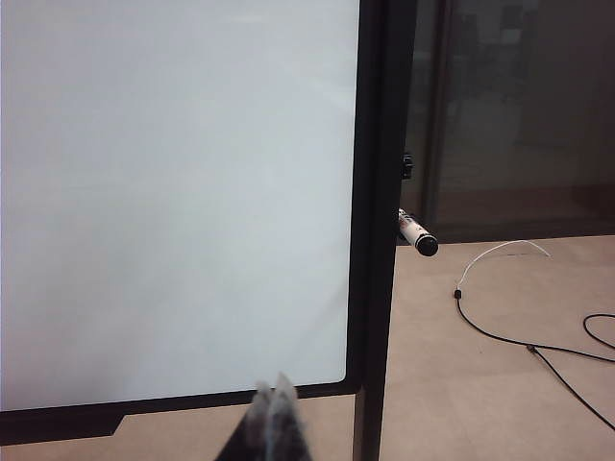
the depth at point (63, 81) in centimeters?

30

So how far is point (585, 142) from point (450, 440) in centimeters?

169

Is point (585, 142) nearer the camera than point (342, 36), or is it the reverse?

point (342, 36)

